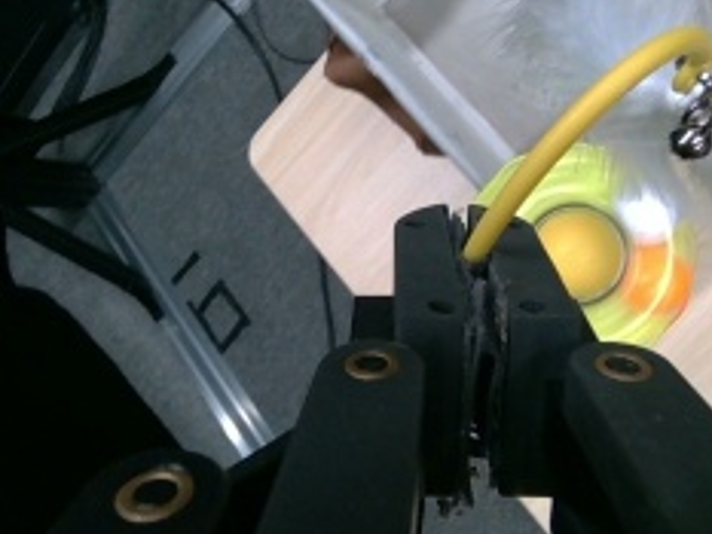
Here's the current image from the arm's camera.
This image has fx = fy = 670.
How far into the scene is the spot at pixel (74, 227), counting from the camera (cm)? Looking through the camera, the spot at pixel (74, 227) is about 165.3 centimeters away.
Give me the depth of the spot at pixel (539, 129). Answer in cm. The camera is separated from the spot at pixel (539, 129) by 51.9 centimeters.
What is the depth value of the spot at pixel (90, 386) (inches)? The spot at pixel (90, 386) sits 54.6 inches from the camera.
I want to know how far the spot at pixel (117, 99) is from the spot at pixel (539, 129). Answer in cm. The vector from the spot at pixel (117, 99) to the spot at pixel (539, 129) has a length of 120.2 centimeters.
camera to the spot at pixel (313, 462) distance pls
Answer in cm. In camera coordinates, the spot at pixel (313, 462) has a depth of 6.2 centimeters.
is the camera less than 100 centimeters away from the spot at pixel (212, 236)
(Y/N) N
